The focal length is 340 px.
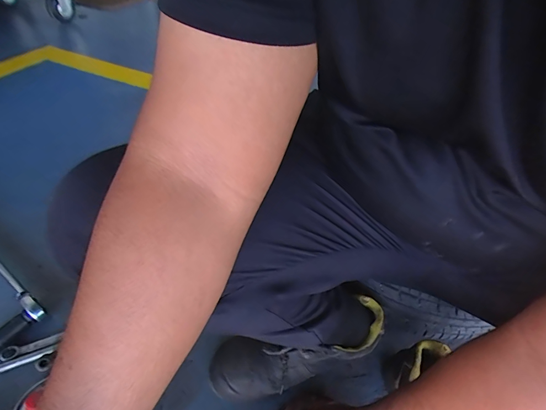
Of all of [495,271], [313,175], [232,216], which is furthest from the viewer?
[313,175]

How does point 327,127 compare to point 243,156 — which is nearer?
point 243,156

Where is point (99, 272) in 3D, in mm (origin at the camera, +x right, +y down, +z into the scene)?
(-100, 39, 197)

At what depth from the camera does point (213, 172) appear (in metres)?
0.208

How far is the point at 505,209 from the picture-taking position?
0.228 metres

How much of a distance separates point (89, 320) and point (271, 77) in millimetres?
173

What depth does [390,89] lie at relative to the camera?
20.4 cm

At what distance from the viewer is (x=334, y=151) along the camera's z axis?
0.317 metres

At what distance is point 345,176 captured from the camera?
1.117 ft

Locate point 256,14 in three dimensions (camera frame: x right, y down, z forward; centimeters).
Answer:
(-0.8, -10.2, 17.9)

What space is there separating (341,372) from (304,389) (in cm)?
6.9

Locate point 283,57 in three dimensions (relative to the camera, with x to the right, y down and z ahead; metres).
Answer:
(0.006, -0.083, 0.188)

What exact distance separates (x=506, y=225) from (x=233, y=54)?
0.218m

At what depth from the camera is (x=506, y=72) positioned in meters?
0.156

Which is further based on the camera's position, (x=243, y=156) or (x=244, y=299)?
(x=244, y=299)

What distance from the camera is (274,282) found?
0.298 meters

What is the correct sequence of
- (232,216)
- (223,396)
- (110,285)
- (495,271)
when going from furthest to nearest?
(223,396), (495,271), (232,216), (110,285)

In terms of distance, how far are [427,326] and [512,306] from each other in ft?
0.867

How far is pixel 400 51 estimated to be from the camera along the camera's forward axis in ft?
0.591

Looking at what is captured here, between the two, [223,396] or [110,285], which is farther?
[223,396]

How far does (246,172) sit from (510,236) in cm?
19.6

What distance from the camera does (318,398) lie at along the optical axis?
1.718 ft

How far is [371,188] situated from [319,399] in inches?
14.96
